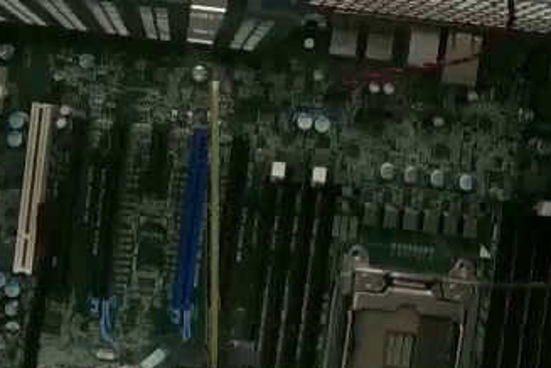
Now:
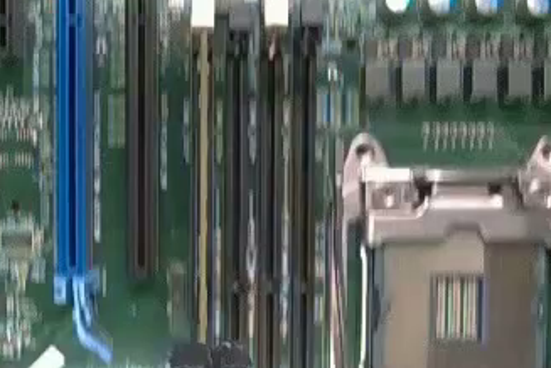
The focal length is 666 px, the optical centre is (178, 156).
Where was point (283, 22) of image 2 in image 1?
[322, 181]
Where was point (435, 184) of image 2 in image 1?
[395, 278]
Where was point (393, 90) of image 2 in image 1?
[378, 220]
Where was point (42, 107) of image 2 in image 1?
[172, 206]
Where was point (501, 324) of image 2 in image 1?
[423, 363]
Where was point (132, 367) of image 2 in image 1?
hidden
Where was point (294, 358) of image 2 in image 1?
out of view
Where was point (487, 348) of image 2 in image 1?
out of view
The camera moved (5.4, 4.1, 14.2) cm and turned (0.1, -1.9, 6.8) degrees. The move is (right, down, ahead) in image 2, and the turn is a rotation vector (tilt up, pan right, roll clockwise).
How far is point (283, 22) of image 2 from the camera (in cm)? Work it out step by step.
Match in image 1: (322, 181)
Lens distortion: small
With the camera's turn undone = (322, 181) rotated by (-0.1, 1.9, -6.8) degrees = (347, 164)
Disparity in y = 164 - 22 = 142 px
Pixels from centre = 164 - 156 = 8 px
Depth = (focal length * move down - pixels from centre * move ahead) / disparity = (666 * 4.1 - 8 * 14.2) / 142 = (2730.6 - 113.6) / 142 = 2617 / 142 = 18.4 cm
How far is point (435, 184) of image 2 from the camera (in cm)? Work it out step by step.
Match in image 1: (395, 278)
Lens distortion: small
With the camera's turn undone = (395, 278) rotated by (-0.1, 1.9, -6.8) degrees = (433, 252)
Disparity in y = 252 - 184 = 68 px
Pixels from centre = 252 - 156 = 96 px
Depth = (focal length * move down - pixels from centre * move ahead) / disparity = (666 * 4.1 - 96 * 14.2) / 68 = (2730.6 - 1363.2) / 68 = 1367.4 / 68 = 20.1 cm
